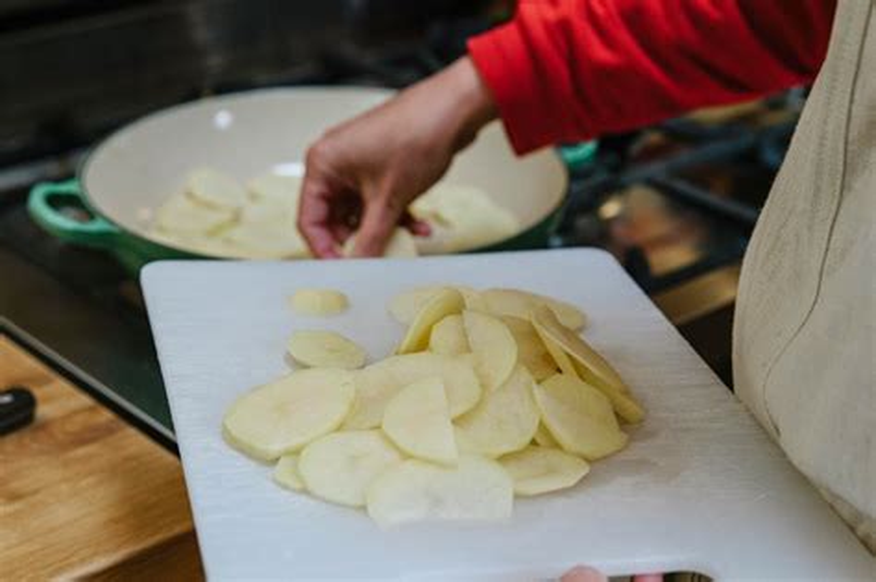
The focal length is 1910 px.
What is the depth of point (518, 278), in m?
1.136
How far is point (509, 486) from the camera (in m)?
0.947
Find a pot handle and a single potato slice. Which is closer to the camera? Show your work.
Pot handle: pixel (63, 222), depth ≈ 122.2 cm
Single potato slice: pixel (440, 492), depth ≈ 94.3 cm
Comparison: 94.3 < 122.2
Closer: single potato slice
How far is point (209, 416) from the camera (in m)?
0.976
